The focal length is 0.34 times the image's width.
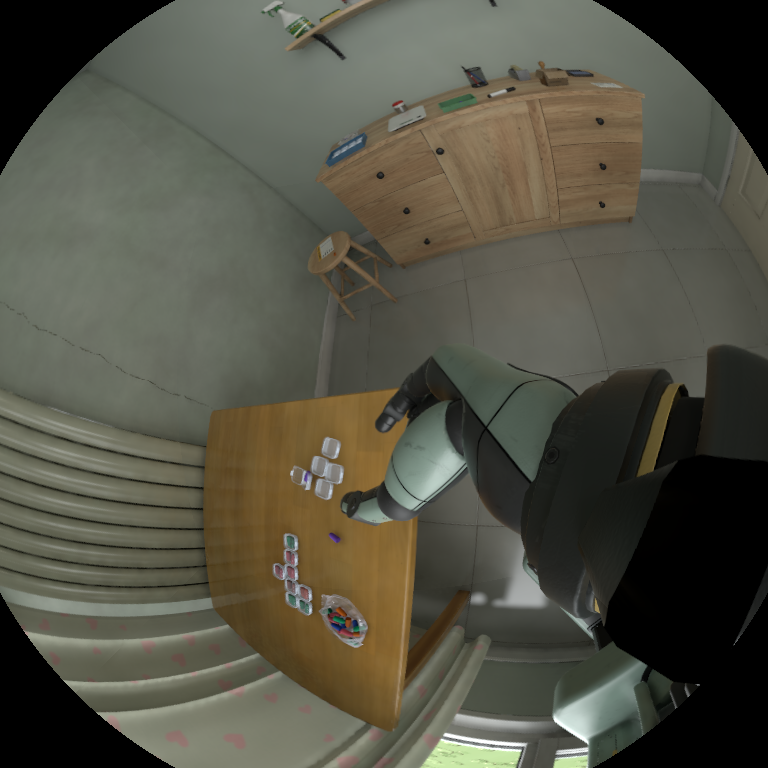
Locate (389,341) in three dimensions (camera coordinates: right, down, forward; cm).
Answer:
(3.0, -23.5, 144.6)

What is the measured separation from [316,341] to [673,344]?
192.3 cm

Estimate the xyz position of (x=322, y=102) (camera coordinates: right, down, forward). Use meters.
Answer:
(-0.312, -1.430, 0.757)

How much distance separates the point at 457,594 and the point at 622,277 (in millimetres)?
1632

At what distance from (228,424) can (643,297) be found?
178.9cm

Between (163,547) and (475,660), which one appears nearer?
(475,660)

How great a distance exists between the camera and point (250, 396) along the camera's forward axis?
44.59 inches

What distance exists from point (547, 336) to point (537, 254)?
1.585ft

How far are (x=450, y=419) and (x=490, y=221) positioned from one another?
4.622ft

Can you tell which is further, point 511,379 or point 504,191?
point 504,191

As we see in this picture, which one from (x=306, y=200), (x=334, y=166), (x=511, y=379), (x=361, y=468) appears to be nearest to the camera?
(x=511, y=379)

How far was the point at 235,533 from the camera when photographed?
600 mm

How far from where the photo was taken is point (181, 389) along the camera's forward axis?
2.748 ft

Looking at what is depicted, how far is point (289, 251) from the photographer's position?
141.6 cm

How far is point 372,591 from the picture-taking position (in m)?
0.36

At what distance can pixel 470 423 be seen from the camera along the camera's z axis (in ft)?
0.25

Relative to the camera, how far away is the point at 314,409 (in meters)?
0.54

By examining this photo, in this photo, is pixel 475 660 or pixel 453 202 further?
pixel 453 202

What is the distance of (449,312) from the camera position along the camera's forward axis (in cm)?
129.3

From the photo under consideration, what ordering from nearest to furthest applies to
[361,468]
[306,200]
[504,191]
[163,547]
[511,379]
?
[511,379] → [361,468] → [163,547] → [504,191] → [306,200]

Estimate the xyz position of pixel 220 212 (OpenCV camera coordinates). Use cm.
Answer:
(-85.3, -89.5, 98.2)

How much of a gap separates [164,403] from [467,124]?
1.57 meters

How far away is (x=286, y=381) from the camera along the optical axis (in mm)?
1336
